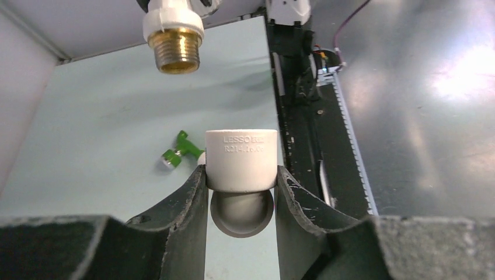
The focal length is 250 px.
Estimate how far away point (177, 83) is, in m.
0.66
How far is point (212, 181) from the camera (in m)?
0.12
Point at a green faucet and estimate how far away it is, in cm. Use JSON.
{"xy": [186, 148], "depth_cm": 53.3}
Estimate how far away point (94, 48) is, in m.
0.86
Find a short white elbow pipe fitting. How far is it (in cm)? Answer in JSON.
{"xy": [241, 149], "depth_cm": 11.4}
